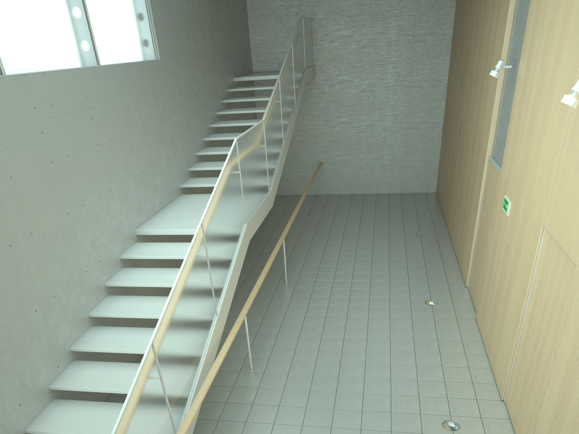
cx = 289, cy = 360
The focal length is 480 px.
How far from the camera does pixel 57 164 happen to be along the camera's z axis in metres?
4.87

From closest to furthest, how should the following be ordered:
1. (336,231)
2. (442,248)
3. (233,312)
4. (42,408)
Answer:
(42,408)
(233,312)
(442,248)
(336,231)

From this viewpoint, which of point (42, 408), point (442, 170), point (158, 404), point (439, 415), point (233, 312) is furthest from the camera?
point (442, 170)

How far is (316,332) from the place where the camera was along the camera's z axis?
7024 millimetres

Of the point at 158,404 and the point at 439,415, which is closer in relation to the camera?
the point at 158,404

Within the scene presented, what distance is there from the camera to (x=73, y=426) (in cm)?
457

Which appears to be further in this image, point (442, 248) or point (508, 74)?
point (442, 248)

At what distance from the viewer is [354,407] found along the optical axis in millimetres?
5545

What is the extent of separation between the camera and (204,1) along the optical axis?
8.59 metres

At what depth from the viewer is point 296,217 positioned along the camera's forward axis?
1171 centimetres

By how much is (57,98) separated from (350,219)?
7.51 metres

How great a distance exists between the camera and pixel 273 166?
303 inches

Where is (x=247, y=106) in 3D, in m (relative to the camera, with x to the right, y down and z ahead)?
(-1.01, -6.15, 11.62)

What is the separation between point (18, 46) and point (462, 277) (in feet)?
22.5

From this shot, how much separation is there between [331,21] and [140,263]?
8.40 m

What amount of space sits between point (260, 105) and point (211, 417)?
987 cm

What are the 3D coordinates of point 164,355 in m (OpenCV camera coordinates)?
(-1.03, -0.04, 3.96)

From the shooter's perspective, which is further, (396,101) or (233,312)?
(396,101)

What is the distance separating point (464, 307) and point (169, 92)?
5.60 meters

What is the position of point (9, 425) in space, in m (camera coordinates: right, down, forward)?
(-2.55, 0.59, 4.37)

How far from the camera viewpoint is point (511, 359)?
17.0 ft

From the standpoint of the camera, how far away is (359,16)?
10.9 m

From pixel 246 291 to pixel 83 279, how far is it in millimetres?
3356
